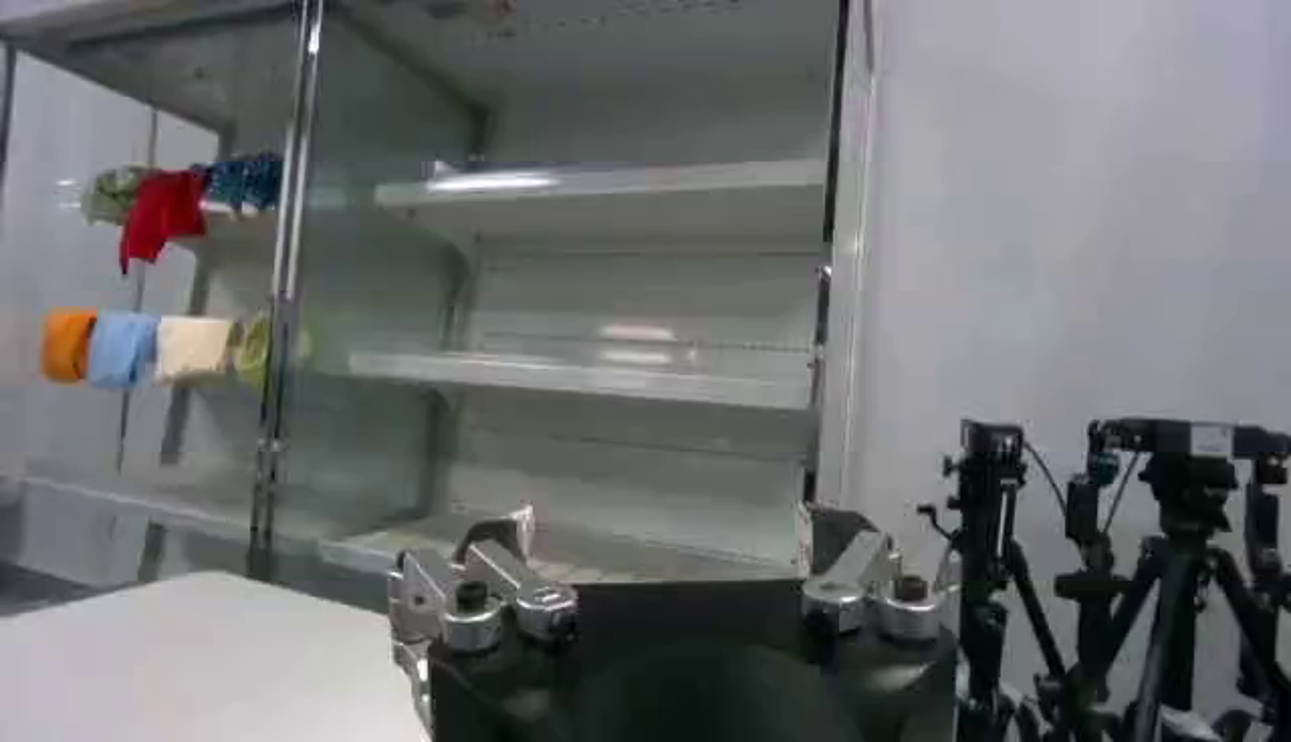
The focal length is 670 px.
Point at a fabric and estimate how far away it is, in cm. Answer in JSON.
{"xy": [190, 335], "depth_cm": 145.1}
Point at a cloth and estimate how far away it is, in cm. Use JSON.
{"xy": [69, 323], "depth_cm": 157.6}
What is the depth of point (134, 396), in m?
2.083
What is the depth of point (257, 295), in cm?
192.7
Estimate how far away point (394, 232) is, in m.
1.420
